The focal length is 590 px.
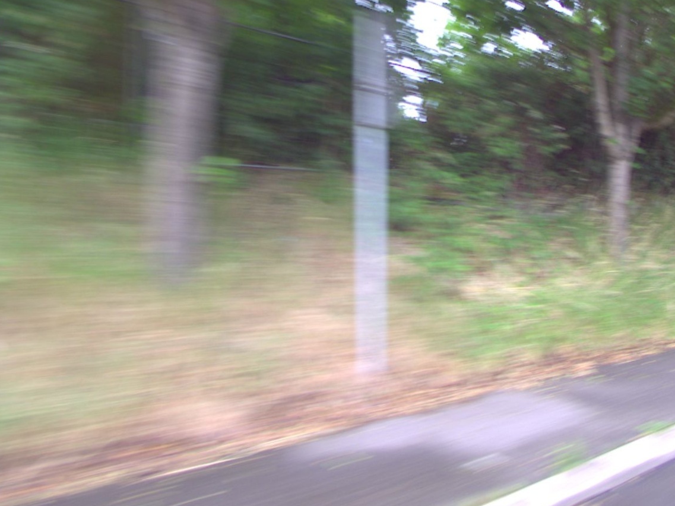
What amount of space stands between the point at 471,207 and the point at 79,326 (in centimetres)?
667

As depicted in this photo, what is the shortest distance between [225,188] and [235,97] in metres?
1.49

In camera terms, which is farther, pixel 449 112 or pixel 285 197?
pixel 449 112

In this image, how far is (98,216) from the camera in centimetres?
603

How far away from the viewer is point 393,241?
25.7 feet

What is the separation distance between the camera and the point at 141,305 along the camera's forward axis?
15.5 ft

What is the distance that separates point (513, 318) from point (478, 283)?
781 millimetres

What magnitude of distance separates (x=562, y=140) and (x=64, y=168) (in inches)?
354

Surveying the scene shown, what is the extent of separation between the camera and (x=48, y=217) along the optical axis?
5808 millimetres

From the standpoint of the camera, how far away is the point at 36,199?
567 cm

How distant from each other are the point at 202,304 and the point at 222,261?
0.95m

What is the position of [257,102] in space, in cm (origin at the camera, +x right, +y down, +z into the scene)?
(-101, -187, 769)

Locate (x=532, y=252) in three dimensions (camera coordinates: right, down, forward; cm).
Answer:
(309, 0, 910)

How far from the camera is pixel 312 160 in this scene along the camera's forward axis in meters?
9.12

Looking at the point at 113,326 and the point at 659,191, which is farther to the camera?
the point at 659,191

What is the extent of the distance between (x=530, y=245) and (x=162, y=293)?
21.0 feet

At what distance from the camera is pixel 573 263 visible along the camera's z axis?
9069mm

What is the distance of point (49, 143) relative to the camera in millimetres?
6725

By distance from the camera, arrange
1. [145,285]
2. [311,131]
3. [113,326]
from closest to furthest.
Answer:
[113,326], [145,285], [311,131]

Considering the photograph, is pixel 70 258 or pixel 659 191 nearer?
pixel 70 258

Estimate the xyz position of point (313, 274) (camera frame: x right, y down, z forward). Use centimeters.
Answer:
(-24, 22, 633)

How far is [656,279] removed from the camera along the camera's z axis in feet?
27.8

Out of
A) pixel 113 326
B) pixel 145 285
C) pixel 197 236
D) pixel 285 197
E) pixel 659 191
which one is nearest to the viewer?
pixel 113 326
